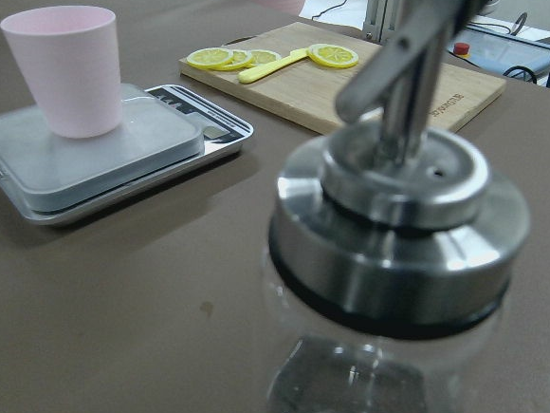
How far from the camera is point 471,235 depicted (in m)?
0.084

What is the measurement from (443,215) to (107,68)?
1.018ft

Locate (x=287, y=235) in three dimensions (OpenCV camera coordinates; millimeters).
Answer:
(3, 6, 93)

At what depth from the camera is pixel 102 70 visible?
0.324m

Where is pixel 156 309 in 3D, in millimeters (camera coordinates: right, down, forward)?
(-72, 63, 269)

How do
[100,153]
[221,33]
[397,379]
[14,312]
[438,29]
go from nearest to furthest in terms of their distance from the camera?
[438,29], [397,379], [14,312], [100,153], [221,33]

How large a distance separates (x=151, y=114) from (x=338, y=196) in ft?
1.101

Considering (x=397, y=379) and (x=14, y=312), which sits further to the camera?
(x=14, y=312)

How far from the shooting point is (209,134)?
0.397 meters

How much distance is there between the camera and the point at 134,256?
0.304 meters

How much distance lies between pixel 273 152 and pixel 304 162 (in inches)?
12.49

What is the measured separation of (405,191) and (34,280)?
27.7 centimetres

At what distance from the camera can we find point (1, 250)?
307mm

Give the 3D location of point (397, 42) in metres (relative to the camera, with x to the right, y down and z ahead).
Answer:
(0.021, -0.028, 0.076)

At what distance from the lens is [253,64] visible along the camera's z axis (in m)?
0.533

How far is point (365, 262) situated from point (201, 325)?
0.197m

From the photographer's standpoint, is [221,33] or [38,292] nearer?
[38,292]

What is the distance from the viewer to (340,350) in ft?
0.439

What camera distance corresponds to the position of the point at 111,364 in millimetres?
239

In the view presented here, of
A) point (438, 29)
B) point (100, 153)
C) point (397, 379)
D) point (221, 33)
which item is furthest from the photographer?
point (221, 33)

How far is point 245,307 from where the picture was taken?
271mm

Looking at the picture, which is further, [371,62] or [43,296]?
[43,296]

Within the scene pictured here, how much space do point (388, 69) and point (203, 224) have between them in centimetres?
26.7
